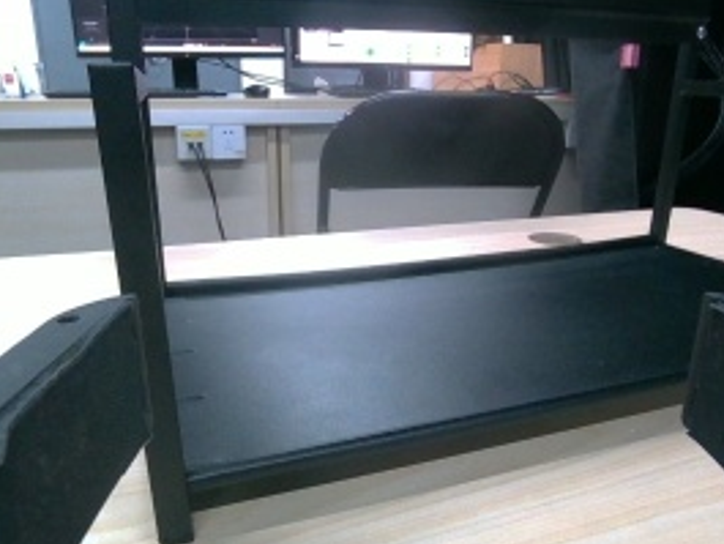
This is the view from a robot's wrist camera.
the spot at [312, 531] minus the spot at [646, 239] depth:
-33.4 centimeters.
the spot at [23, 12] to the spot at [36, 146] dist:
238.7 centimeters.
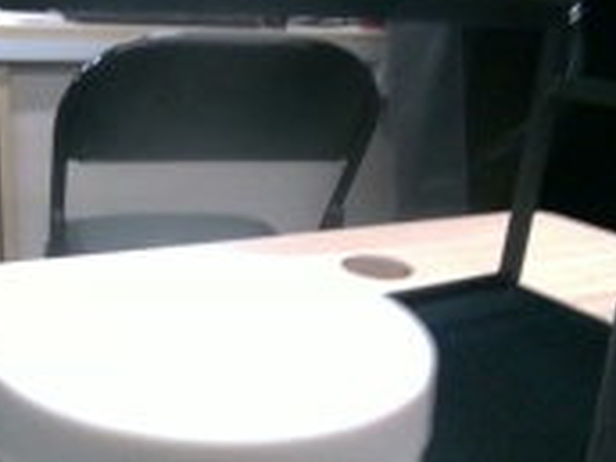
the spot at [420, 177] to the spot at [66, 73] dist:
74.7 centimeters.
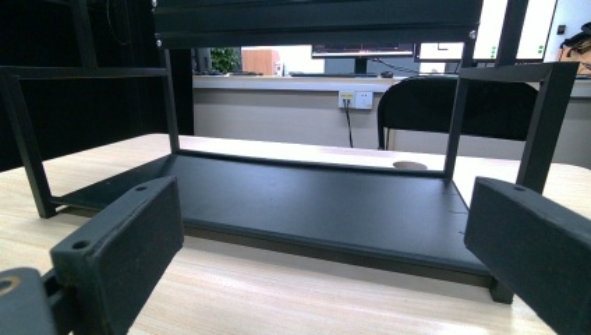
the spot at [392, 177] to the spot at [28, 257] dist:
38.4 centimeters.
